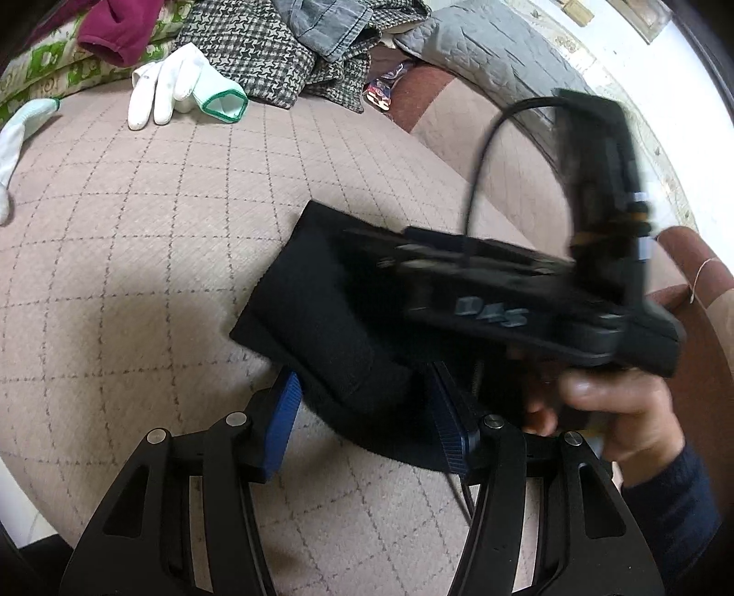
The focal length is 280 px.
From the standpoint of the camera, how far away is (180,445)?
67 mm

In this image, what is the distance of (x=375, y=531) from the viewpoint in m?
0.095

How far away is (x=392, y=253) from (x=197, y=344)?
95mm

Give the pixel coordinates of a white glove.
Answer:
[179,87]

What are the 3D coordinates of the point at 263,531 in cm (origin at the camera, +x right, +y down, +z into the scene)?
(-3.8, 8.9, 7.6)

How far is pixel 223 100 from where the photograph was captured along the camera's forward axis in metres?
0.183

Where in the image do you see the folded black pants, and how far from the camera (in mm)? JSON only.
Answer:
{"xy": [321, 321], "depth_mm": 115}

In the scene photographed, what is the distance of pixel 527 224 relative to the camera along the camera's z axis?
56.1cm

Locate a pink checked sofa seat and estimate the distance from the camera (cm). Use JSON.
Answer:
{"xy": [138, 257], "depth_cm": 10.4}

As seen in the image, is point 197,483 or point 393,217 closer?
point 197,483

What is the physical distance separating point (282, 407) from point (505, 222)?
1.775 ft

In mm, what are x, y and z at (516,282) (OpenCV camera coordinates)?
(53, -6, 87)

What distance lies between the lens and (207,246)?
132 mm

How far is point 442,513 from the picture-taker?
115 mm

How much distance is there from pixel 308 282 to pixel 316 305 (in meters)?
0.010

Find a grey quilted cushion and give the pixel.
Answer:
(496, 51)

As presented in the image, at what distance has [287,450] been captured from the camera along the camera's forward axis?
10.0 cm

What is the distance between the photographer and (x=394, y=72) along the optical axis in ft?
1.596

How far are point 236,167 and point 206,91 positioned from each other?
0.278 ft

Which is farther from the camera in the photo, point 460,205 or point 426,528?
point 460,205

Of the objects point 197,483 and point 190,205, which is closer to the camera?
point 197,483
